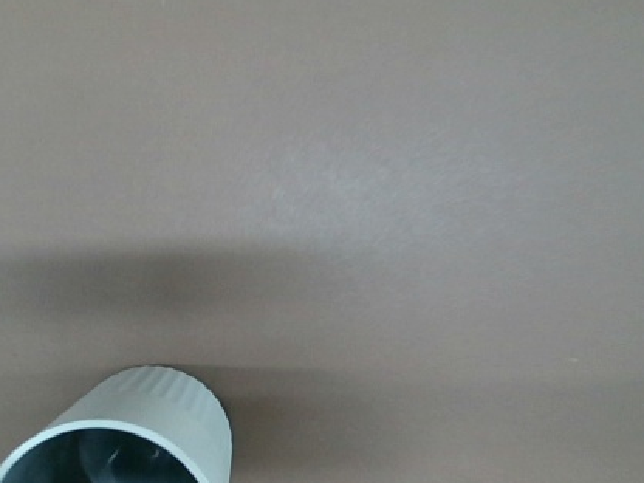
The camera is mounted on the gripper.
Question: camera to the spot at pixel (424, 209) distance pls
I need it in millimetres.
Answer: 284 millimetres.

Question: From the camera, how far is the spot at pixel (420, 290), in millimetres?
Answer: 284 millimetres.

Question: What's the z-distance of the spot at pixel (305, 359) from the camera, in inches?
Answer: 11.0 inches.

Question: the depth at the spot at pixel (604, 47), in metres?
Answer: 0.290 metres.

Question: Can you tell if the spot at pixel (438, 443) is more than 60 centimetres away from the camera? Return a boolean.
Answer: False

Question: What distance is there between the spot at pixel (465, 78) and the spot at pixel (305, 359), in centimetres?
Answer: 14.9 centimetres.

